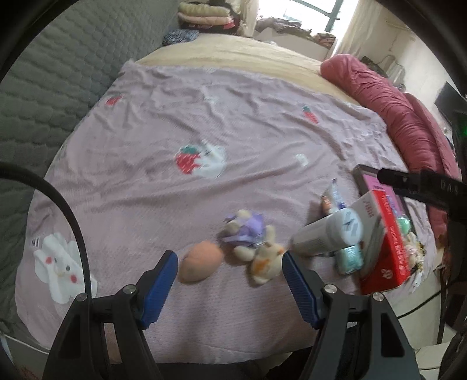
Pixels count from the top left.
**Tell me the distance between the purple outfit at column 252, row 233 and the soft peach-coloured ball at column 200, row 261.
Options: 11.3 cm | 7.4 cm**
7.4 cm

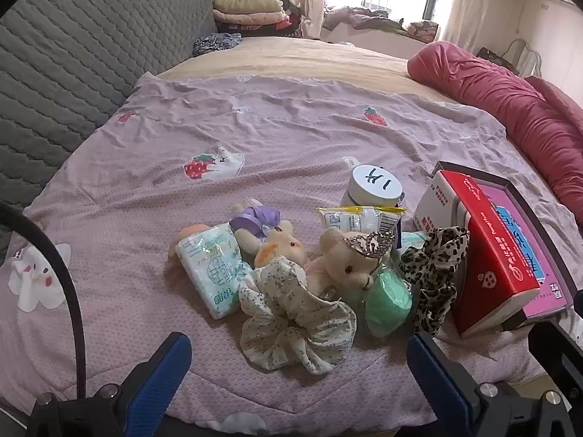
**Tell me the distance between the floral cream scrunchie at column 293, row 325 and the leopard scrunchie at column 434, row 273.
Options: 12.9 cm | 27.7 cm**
12.9 cm

